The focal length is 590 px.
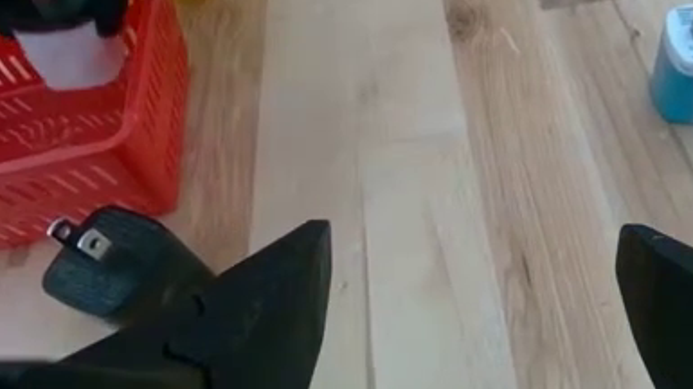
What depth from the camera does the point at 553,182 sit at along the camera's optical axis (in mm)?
207

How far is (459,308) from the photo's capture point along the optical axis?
192 mm

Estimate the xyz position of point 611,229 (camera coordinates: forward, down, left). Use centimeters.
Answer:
(19.2, 1.2, -9.1)

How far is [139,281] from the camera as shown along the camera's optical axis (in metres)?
0.184

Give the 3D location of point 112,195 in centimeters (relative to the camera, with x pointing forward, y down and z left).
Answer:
(22.3, 0.0, 8.3)

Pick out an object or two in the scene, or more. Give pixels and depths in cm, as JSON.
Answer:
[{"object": "black adapter", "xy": [116, 267], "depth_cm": 18.6}]

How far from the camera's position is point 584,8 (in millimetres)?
247

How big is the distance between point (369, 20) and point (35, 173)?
0.498 ft

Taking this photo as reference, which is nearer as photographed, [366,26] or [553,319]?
[553,319]

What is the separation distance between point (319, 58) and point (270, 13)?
45mm

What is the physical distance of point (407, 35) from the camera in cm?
26.4

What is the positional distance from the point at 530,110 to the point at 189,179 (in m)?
0.141

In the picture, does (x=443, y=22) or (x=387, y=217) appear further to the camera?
(x=443, y=22)

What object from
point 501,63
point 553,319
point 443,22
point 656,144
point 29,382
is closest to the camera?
point 29,382

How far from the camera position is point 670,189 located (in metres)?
0.194

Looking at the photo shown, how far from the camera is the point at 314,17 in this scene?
285mm

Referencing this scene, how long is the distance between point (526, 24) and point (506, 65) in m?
0.027

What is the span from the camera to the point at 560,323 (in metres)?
0.181
